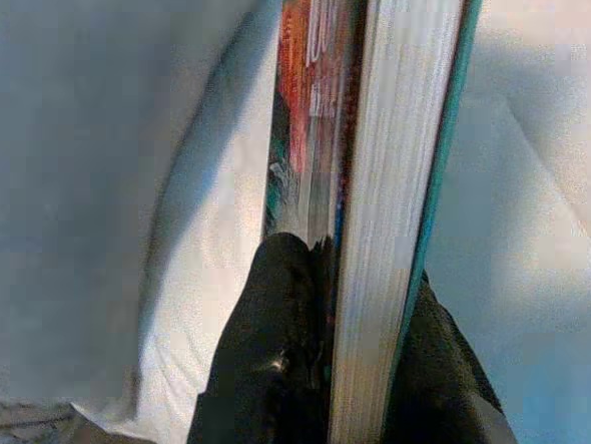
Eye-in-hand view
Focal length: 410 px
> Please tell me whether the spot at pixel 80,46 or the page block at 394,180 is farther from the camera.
the spot at pixel 80,46
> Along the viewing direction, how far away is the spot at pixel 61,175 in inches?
about 7.6 inches
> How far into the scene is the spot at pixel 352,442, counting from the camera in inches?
about 2.5 inches
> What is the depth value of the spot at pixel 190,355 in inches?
about 9.3 inches
